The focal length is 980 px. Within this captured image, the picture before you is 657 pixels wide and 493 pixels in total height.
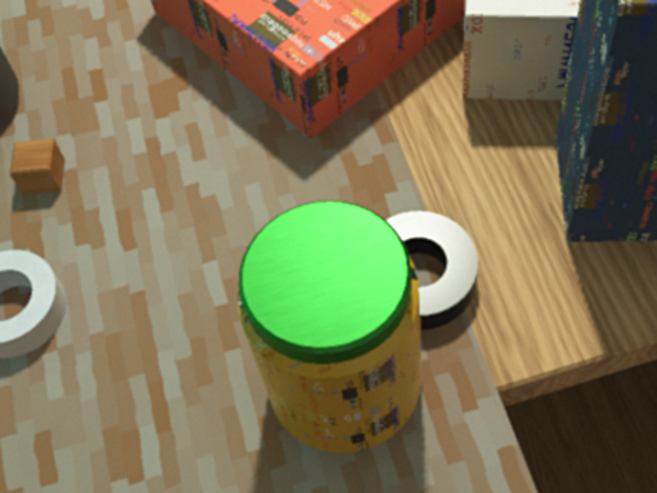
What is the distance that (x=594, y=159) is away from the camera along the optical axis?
1.583ft

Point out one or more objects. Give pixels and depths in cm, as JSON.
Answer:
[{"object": "cube", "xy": [37, 166], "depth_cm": 58.3}, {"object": "jar", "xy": [334, 323], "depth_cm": 40.5}]

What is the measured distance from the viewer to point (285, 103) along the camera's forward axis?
598mm

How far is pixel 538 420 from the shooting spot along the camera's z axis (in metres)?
1.21

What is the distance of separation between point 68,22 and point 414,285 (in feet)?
1.20

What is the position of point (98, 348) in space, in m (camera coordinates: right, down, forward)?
(-0.124, 0.055, 0.546)

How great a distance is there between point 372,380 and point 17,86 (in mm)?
341

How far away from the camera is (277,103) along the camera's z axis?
1.995 feet

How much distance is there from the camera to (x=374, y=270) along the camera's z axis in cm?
41.6

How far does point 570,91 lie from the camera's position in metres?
0.53

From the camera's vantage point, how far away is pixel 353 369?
0.41 meters

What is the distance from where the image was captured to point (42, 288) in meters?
0.55

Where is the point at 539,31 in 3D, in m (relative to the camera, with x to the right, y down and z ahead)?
(0.122, -0.124, 0.552)
